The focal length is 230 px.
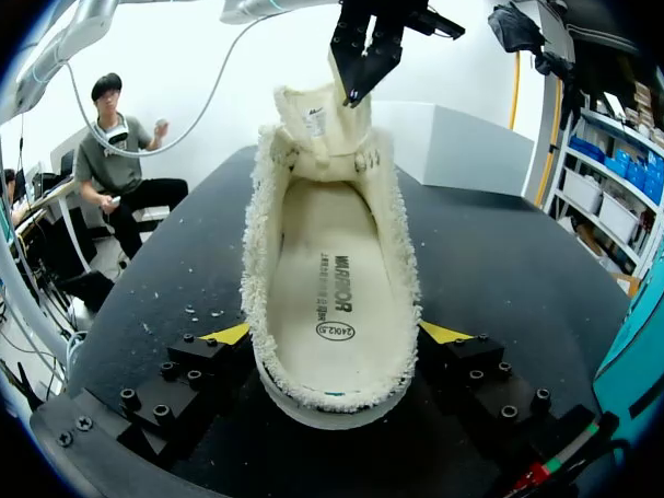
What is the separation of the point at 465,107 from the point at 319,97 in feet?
5.538

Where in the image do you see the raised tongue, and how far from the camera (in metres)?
(312, 122), 0.160 metres

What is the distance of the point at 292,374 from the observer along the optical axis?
75mm

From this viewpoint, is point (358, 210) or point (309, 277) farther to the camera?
point (358, 210)

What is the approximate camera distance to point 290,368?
0.256 feet

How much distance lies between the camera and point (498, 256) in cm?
19.9

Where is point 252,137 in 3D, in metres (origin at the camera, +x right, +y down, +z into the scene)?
(-0.516, -0.710, 1.300)

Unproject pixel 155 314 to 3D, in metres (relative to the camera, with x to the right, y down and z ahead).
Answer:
(-0.123, 0.046, 0.122)

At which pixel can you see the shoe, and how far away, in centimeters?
[255,257], 8.9 centimeters

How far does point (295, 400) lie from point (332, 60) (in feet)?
0.561

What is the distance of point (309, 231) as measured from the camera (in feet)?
0.531

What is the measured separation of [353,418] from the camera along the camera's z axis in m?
0.065

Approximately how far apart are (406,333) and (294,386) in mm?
44

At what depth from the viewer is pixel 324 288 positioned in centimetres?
12.3

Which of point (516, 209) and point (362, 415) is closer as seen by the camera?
point (362, 415)

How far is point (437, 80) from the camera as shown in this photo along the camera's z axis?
1133 mm

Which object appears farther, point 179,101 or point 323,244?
point 179,101

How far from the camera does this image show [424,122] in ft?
1.052

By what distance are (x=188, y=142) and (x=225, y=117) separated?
1.057ft
